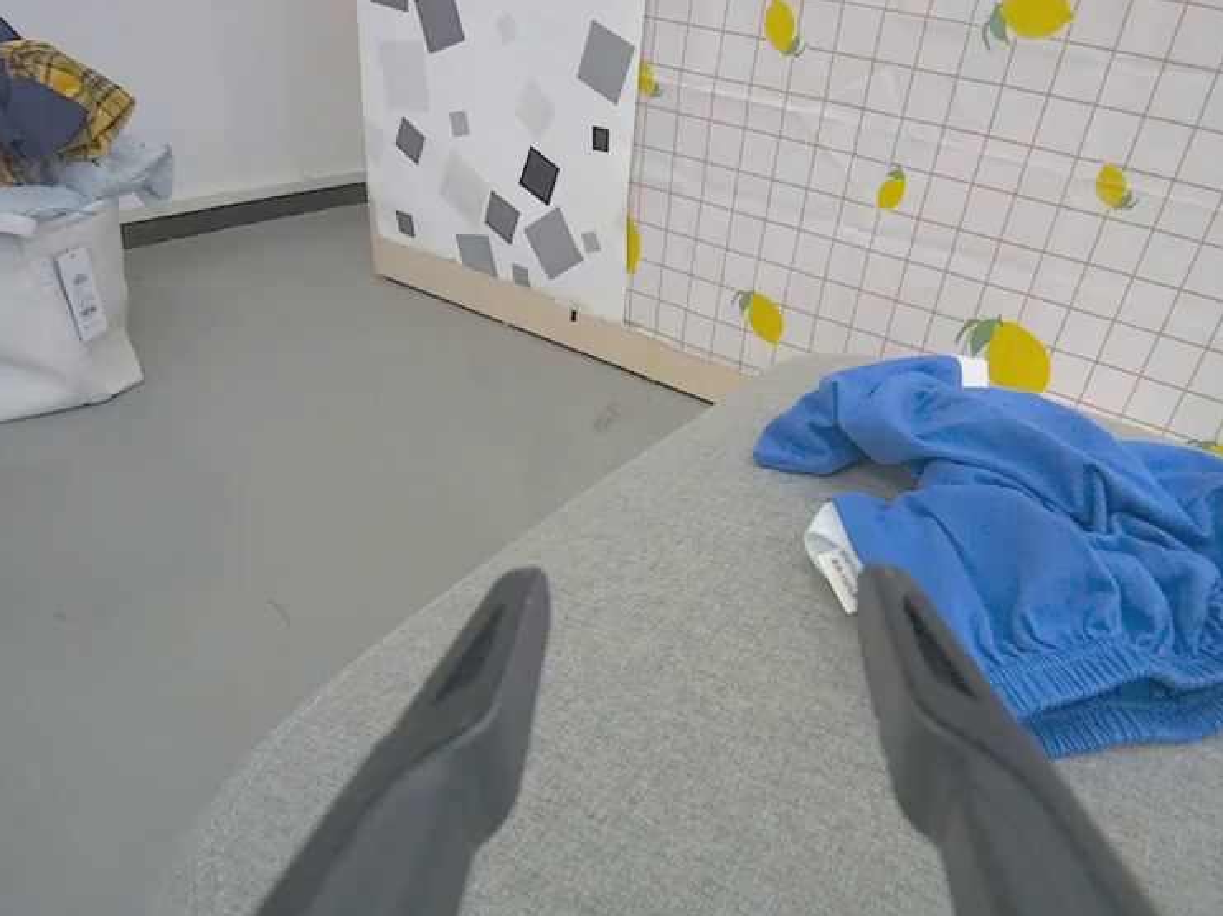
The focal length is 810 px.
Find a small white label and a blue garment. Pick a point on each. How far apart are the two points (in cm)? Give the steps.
Small white label: pixel (75, 269), depth: about 98.2 cm
Blue garment: pixel (1146, 575), depth: about 26.4 cm
Offset in the image plane: about 95.2 cm
Depth offset = 98.2 - 26.4 = 71.8 cm
Distance = sqrt(offset in the image plane^2 + depth offset^2) = sqrt(95.2^2 + 71.8^2) = 119.2 cm
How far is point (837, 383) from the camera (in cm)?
37.0
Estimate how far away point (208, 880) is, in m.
0.242
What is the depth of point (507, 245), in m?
1.293
